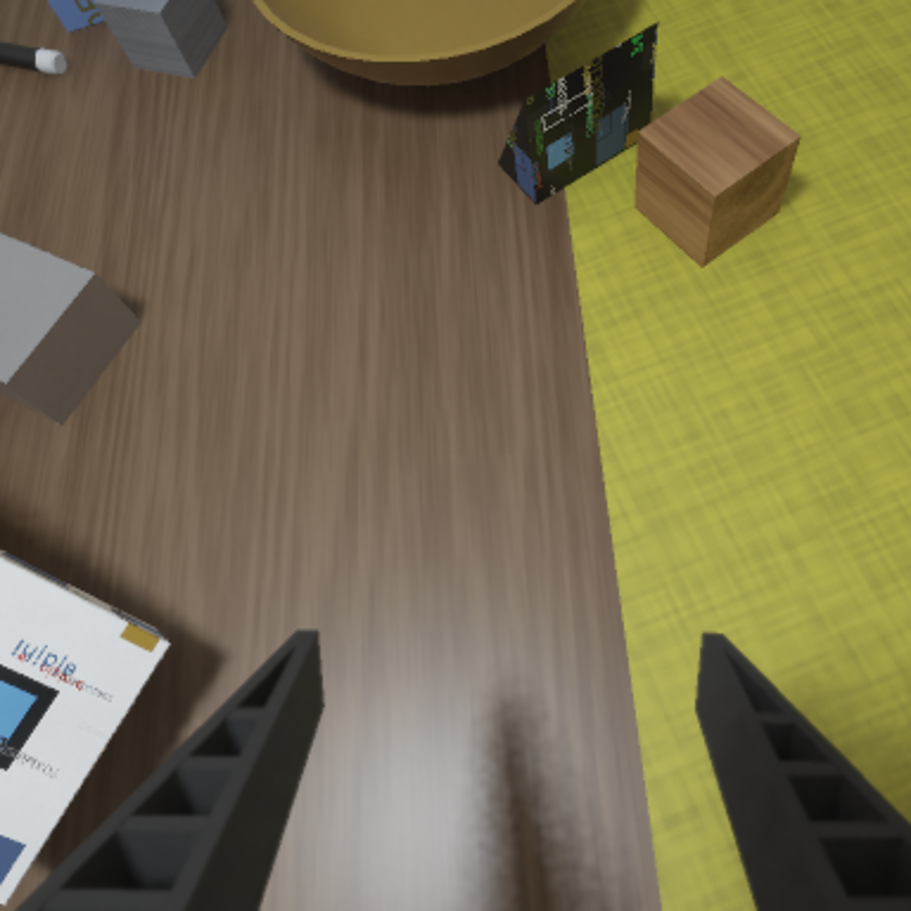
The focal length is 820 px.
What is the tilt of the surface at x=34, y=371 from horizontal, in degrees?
89
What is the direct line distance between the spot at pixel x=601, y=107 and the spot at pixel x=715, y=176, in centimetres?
5.2
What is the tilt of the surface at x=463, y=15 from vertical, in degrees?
90
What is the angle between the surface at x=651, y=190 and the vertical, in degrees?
0
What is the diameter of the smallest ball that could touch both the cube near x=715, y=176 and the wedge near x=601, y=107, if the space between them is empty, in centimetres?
2.1
